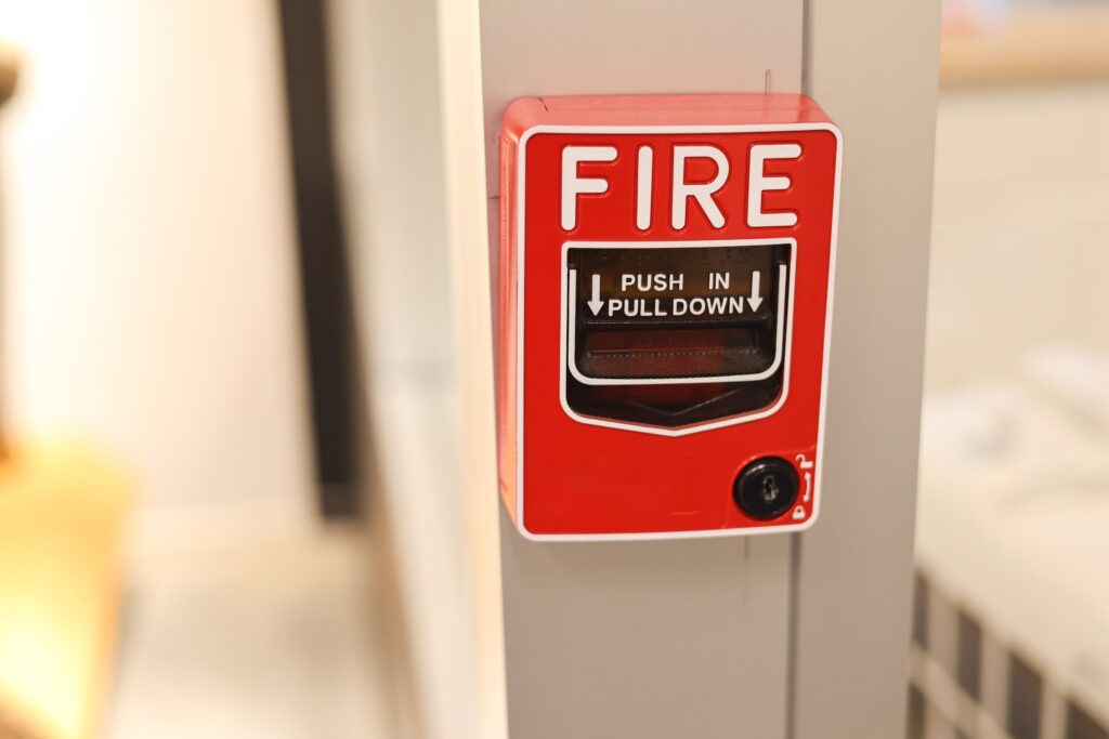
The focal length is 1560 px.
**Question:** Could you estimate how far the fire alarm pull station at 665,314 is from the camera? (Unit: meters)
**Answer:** About 0.518 meters.

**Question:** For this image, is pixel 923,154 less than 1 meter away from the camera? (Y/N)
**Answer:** Y.

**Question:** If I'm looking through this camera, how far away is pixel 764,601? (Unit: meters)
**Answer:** About 0.575 meters.

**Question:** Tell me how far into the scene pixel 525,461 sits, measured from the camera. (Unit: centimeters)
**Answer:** About 52.5 centimeters.

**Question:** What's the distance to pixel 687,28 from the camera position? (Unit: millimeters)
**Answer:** About 527 millimeters.

